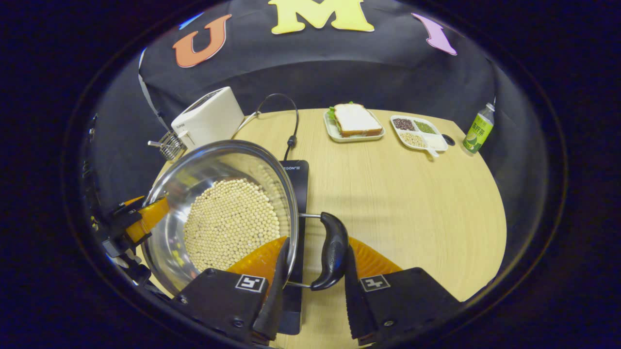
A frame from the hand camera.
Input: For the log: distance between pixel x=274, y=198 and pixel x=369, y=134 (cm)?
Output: About 27.9 centimetres
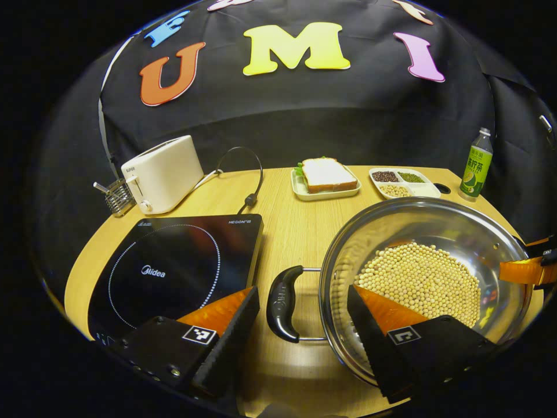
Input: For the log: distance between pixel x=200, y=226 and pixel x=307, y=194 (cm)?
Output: About 20.8 centimetres
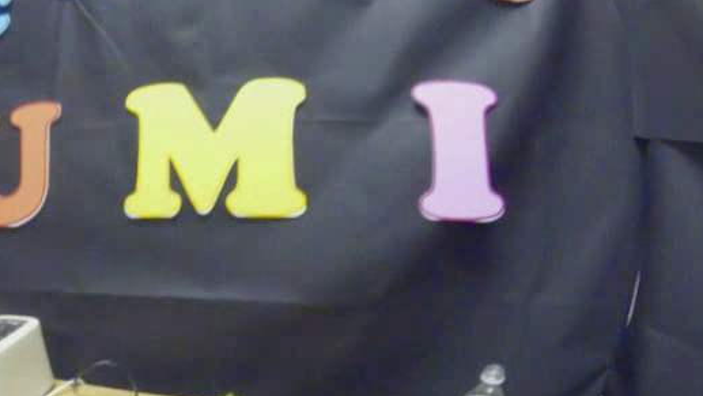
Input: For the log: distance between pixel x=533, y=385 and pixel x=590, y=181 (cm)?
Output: About 50.7 centimetres
